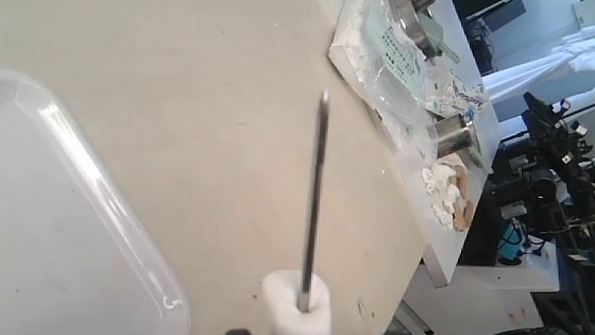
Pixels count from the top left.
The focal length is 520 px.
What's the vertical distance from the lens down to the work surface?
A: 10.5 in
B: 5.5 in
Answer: A
